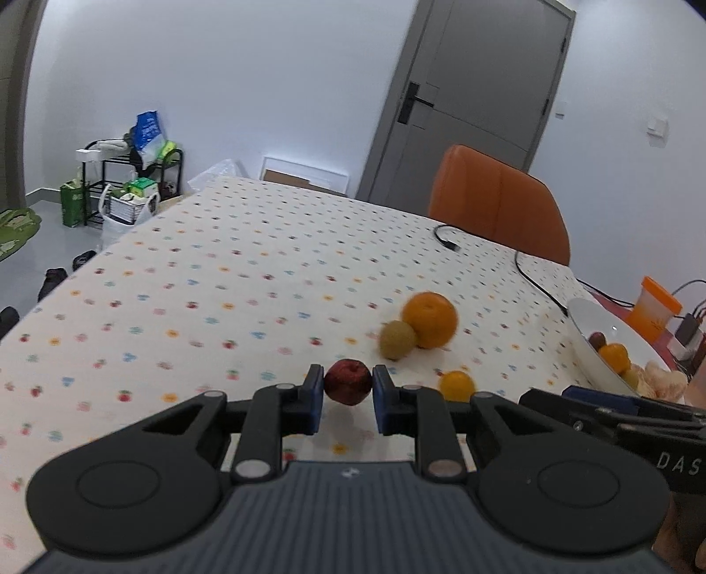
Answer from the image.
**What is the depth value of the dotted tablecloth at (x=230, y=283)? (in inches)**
It's 9.4 in away.

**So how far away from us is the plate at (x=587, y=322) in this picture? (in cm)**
32.9 cm.

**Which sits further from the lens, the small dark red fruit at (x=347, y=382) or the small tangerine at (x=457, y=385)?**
The small tangerine, by depth.

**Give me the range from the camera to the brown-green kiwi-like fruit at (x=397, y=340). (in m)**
I'd say 0.211 m.

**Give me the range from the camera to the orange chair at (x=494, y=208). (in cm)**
About 71.0 cm from the camera.

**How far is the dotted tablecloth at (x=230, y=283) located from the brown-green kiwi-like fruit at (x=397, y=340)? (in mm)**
Somewhere around 131 mm.

